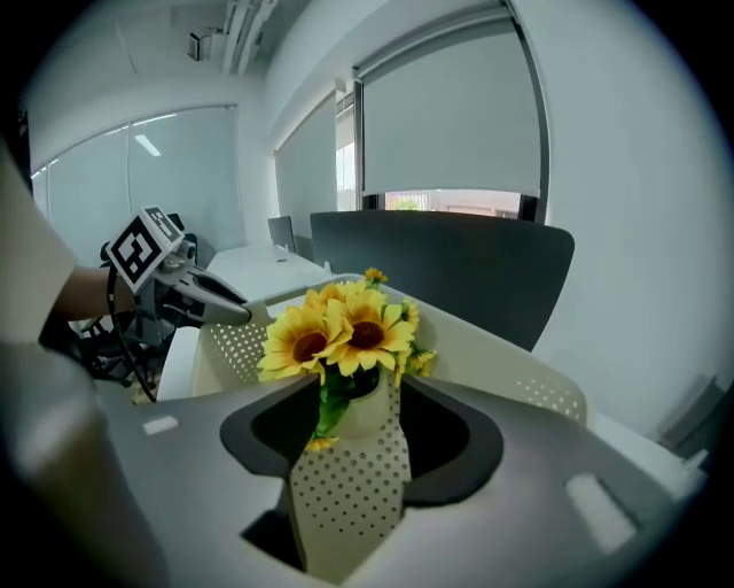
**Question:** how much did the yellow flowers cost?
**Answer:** Can't tell what they cost from the photo.

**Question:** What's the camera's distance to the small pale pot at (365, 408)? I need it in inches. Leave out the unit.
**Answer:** 6.4

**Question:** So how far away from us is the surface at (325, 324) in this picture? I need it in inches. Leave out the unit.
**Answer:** 6.1

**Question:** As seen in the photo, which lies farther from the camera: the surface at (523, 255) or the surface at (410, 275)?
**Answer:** surface at (410, 275)

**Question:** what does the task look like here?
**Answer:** Handling a potted plant at a basket

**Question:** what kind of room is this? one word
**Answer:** Office

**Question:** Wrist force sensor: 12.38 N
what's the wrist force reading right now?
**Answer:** The wrist force sensor reads 12.38 N.

